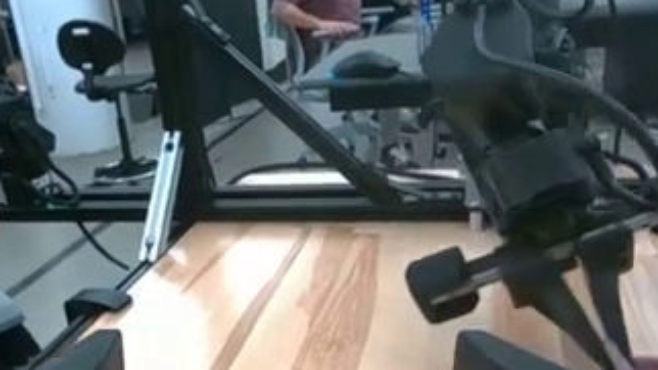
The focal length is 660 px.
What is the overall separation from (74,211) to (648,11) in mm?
911

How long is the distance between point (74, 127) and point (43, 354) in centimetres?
410.5

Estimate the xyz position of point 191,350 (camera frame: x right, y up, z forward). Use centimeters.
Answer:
(-10.4, -12.5, 48.5)

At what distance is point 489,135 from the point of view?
0.418 m

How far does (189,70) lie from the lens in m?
0.702

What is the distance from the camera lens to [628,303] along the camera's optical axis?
520 millimetres

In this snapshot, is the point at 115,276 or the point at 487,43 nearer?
the point at 487,43

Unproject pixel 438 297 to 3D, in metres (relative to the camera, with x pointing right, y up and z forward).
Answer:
(0.068, -0.072, 0.434)

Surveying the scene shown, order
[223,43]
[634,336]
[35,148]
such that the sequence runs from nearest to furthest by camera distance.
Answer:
[634,336] → [223,43] → [35,148]

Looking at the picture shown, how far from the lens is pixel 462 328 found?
0.499 metres

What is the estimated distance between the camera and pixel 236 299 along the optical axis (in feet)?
1.849

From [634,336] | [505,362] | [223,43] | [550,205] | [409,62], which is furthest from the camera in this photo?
[409,62]

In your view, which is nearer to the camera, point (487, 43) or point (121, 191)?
point (487, 43)

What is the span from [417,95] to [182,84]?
22.06 inches

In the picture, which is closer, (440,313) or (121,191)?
(440,313)

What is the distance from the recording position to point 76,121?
4.257 m

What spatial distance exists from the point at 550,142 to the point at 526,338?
0.154 meters

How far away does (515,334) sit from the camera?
486 mm

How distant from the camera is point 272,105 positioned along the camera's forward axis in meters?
0.694

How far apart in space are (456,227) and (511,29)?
0.291 metres

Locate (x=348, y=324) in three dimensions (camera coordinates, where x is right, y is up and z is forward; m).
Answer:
(0.014, -0.107, 0.511)

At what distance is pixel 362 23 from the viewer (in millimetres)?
3839

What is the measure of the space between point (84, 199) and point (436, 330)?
1.660 feet
